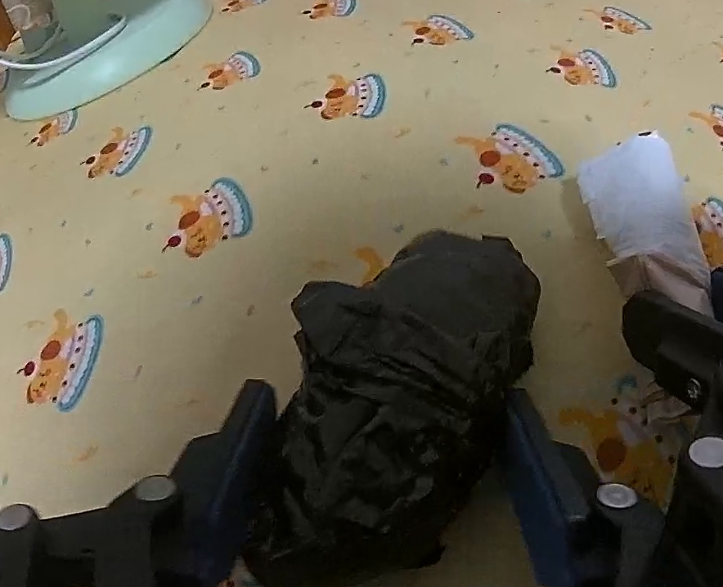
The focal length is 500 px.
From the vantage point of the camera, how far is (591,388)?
12.6 cm

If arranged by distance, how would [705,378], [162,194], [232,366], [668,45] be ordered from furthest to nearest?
[668,45] → [162,194] → [232,366] → [705,378]

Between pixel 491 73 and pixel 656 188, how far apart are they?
0.386ft

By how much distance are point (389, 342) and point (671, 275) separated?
77mm

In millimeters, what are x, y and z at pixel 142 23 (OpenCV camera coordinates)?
(-150, -179, 280)

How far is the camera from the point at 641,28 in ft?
0.782

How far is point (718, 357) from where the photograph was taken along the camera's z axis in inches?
3.28

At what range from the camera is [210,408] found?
138mm

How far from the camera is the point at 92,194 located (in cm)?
20.4

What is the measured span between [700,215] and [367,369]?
0.467ft

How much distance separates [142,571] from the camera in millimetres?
59

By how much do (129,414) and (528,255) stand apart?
134mm

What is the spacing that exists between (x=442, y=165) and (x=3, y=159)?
0.259m

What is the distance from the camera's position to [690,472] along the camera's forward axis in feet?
0.182

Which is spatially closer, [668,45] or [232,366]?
[232,366]

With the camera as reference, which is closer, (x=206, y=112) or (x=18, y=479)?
(x=18, y=479)

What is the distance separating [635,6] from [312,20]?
214mm

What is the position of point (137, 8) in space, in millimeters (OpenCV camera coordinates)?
(-165, -203, 296)

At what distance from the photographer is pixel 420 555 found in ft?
0.317

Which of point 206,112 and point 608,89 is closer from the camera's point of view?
point 608,89

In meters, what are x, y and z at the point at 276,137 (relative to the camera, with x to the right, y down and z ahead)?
(-0.037, -0.066, 0.207)

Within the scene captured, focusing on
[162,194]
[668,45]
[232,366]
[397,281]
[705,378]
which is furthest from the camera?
[668,45]

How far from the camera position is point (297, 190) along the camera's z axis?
185 mm
